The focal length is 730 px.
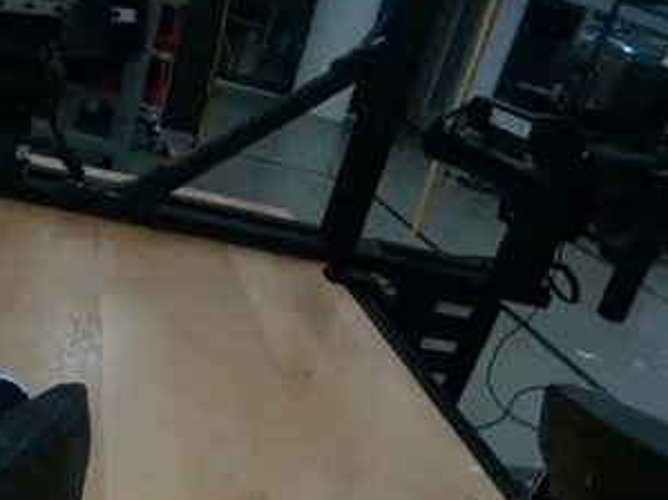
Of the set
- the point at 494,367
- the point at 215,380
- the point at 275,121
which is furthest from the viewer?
the point at 494,367

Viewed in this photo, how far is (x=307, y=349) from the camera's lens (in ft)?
1.89

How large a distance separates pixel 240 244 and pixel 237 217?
43mm

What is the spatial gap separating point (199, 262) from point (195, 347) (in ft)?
0.59

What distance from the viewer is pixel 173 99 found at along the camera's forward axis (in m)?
3.88

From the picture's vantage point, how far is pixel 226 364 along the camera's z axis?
1.665 feet

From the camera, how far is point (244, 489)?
379mm

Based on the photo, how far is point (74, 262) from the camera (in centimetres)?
58.8

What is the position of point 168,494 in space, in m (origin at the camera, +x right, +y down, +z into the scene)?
(-0.085, 0.125, 0.356)

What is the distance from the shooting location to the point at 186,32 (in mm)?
3791

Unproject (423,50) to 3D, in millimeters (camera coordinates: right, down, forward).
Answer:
(86, -197, 744)

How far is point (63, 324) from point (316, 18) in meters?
4.82

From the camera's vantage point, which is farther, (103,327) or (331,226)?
(331,226)

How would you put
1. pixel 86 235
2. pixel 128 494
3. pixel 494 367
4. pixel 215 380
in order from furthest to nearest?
pixel 494 367 > pixel 86 235 > pixel 215 380 > pixel 128 494

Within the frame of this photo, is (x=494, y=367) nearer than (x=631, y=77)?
No

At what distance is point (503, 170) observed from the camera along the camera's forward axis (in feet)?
2.84

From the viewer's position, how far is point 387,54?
738 mm

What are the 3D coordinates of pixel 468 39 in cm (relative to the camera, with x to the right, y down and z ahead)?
(83.9, -134.8, 484.3)

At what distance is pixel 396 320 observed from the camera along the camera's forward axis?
0.82 meters

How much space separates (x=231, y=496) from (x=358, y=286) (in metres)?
0.40

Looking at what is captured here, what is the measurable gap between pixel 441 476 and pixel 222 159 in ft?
1.30

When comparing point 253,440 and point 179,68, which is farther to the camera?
point 179,68

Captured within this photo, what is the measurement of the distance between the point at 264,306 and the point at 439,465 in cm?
22.3
